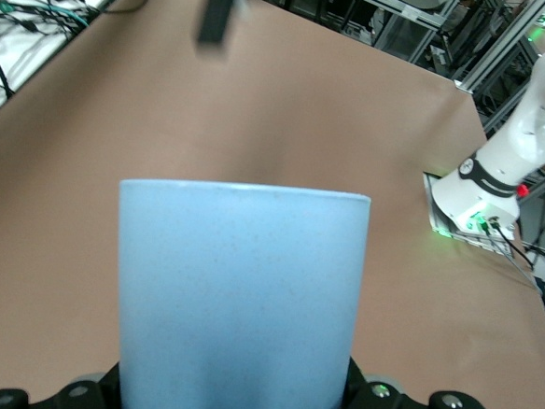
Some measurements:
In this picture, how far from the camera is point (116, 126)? 72.4 centimetres
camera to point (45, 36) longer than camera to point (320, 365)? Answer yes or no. yes
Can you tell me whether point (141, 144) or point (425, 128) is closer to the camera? point (141, 144)
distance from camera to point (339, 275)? 9.5 centimetres
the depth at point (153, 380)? 9.1 centimetres
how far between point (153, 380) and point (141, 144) 68.9 centimetres
